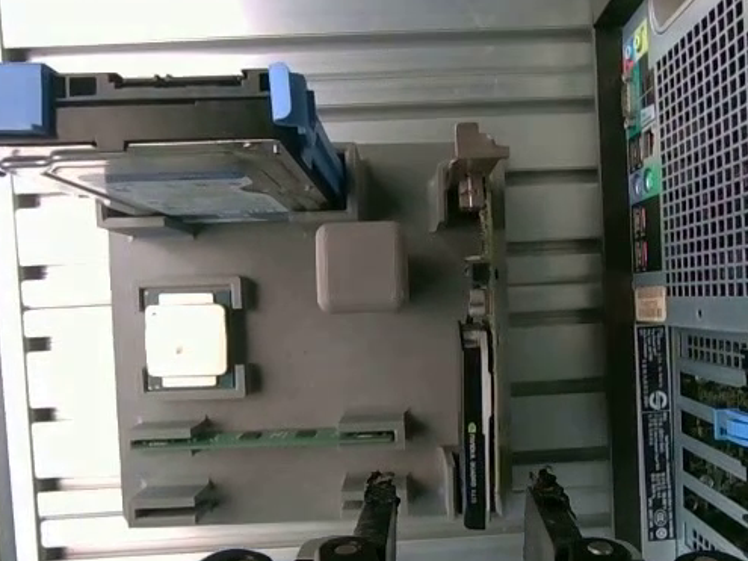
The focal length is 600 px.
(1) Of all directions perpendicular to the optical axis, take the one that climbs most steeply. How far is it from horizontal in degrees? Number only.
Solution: 5
